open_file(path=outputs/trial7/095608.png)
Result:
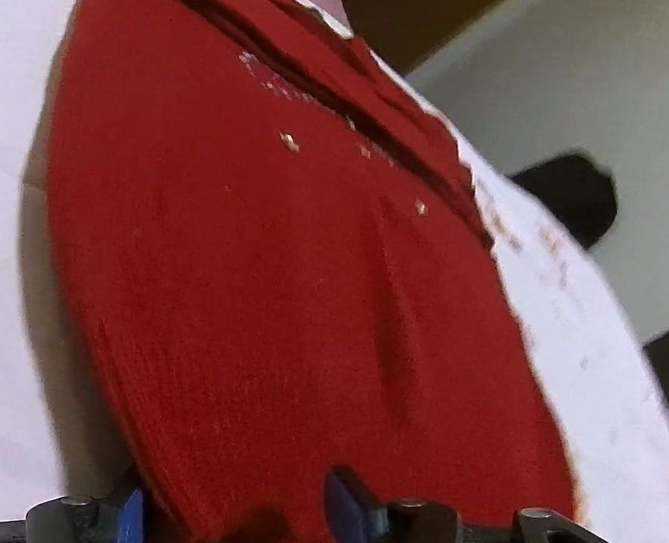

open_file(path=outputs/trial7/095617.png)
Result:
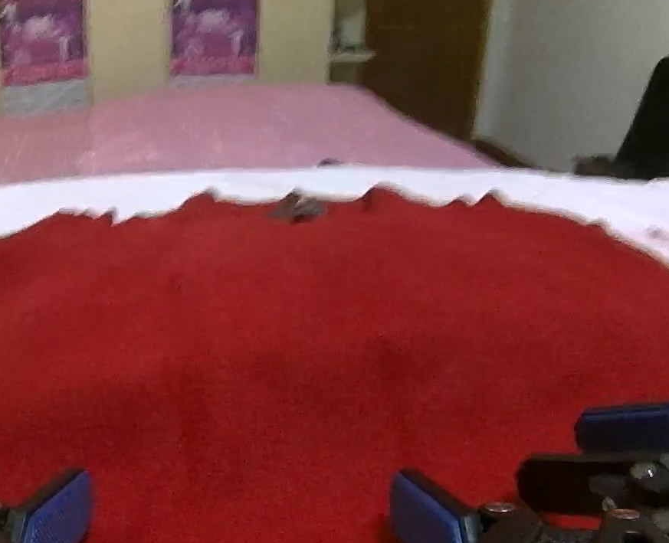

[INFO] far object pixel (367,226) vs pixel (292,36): pixel (292,36)
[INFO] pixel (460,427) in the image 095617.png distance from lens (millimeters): 199
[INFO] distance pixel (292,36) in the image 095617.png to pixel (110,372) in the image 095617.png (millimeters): 2555
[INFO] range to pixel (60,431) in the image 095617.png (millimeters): 166
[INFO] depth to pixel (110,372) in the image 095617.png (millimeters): 188
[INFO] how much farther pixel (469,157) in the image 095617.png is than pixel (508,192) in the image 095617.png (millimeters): 869
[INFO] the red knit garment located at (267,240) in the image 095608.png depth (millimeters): 236
